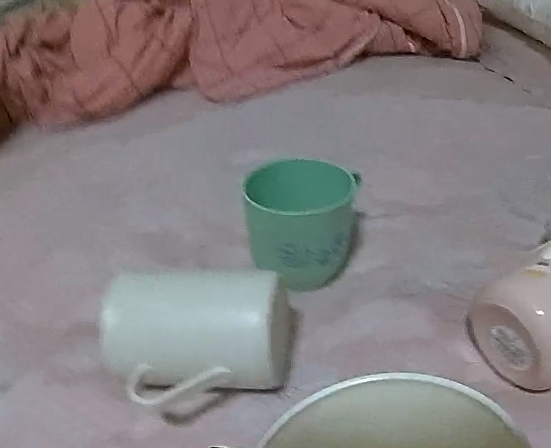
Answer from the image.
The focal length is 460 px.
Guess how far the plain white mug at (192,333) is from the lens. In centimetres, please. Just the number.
26.3
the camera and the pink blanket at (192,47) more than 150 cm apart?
no
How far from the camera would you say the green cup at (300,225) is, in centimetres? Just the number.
34.1
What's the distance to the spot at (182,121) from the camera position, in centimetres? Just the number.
82.0
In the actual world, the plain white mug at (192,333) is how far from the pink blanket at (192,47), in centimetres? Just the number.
88.7
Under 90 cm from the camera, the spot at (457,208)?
yes
